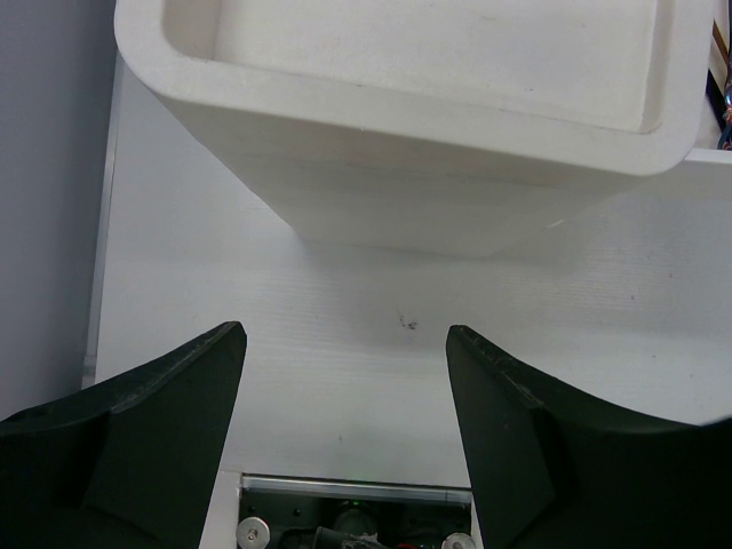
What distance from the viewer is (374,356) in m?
0.391

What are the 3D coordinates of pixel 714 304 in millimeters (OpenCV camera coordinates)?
(308, 20, 384)

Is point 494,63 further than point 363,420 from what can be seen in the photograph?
No

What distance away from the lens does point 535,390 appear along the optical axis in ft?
0.290

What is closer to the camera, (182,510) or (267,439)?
(182,510)

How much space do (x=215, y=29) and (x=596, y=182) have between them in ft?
0.488

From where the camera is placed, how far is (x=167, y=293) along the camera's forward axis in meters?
0.401

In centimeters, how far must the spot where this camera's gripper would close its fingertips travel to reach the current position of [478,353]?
5.1

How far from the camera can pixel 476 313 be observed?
0.390 metres

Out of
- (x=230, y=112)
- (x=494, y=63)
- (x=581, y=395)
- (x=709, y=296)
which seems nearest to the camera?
(x=581, y=395)

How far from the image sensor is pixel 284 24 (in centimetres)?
16.4

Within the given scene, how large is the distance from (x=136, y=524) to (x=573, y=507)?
7.4 cm

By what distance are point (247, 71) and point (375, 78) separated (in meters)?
0.050

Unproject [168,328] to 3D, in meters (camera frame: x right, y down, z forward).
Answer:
(-0.172, 0.042, 0.398)

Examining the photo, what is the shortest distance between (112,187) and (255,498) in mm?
310

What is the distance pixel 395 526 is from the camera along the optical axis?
1.264 ft

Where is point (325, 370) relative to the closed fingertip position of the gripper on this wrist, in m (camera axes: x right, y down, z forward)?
(-0.025, 0.060, 0.242)

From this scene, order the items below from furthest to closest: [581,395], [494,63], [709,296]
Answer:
[709,296], [494,63], [581,395]

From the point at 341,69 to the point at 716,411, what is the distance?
0.424m

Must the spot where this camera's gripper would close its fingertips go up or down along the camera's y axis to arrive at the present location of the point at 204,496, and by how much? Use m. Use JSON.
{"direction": "down", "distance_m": 0.038}

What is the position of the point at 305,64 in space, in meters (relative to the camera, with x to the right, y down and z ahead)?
(-0.020, -0.080, 0.164)

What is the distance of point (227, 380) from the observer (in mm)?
132

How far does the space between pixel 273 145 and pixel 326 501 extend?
1.071 ft

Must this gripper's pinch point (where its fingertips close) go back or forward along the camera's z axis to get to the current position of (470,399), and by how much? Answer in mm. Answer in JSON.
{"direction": "back", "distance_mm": 29}

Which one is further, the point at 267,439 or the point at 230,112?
the point at 267,439

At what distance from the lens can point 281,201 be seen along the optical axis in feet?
0.844

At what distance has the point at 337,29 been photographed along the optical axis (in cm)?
16.4
